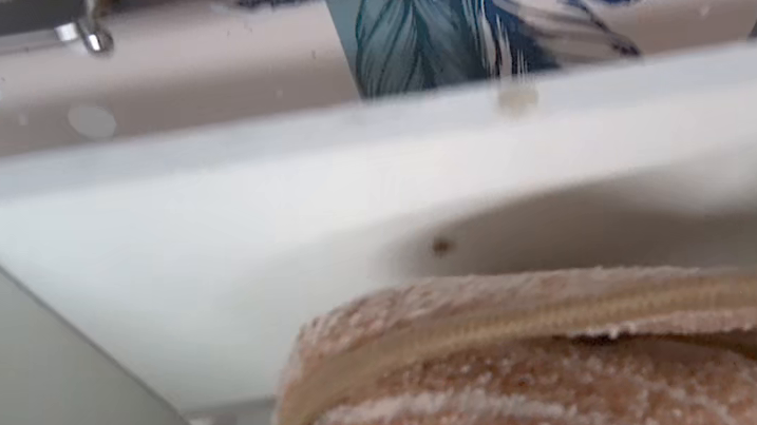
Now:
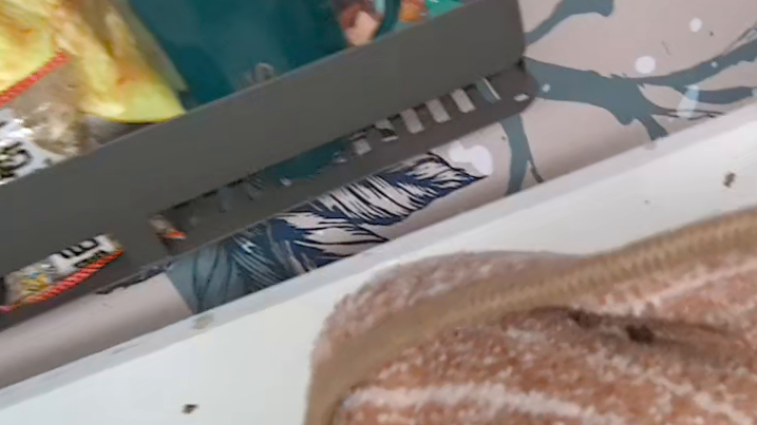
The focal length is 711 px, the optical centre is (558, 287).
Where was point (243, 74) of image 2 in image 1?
out of view
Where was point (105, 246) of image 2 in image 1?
out of view
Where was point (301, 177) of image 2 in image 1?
out of view
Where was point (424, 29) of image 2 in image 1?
out of view
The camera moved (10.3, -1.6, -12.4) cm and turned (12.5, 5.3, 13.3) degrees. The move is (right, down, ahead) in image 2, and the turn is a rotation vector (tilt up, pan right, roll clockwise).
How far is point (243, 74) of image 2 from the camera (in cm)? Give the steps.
Match in image 1: out of view, so can't triangulate
Depth by eye ~ 29.4 cm
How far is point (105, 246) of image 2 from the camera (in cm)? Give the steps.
Match in image 1: out of view, so can't triangulate
Depth by eye ~ 30.9 cm
